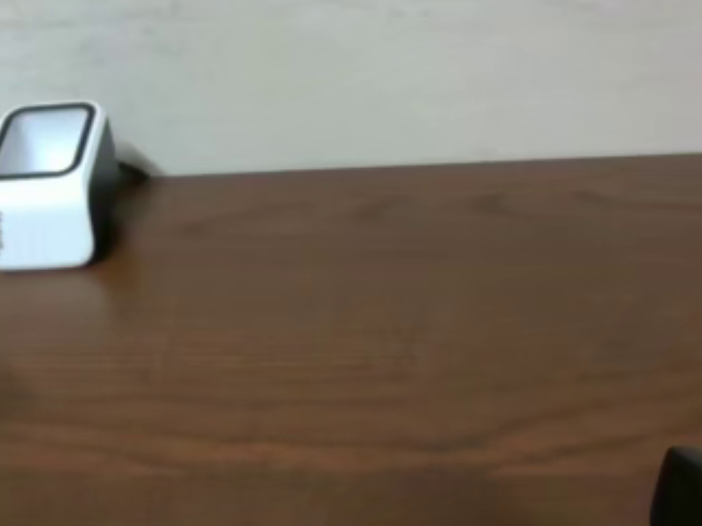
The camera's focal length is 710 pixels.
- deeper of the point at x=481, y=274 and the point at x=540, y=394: the point at x=481, y=274
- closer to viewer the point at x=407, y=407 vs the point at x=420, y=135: the point at x=407, y=407
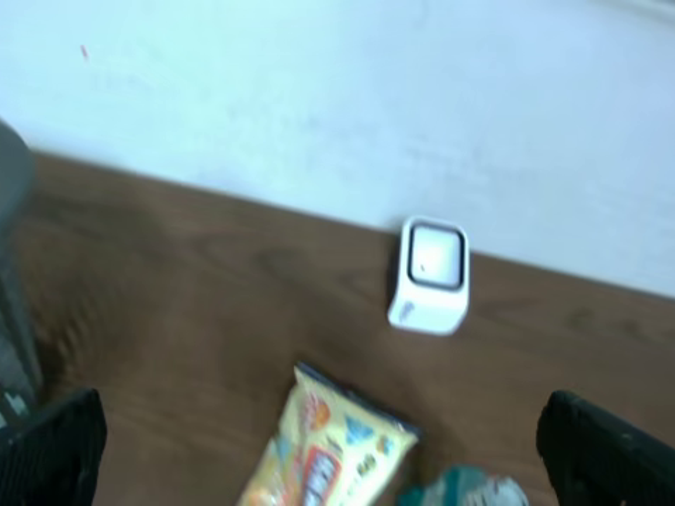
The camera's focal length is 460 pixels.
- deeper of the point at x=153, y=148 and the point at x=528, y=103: the point at x=153, y=148
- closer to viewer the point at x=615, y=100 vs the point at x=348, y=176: the point at x=615, y=100
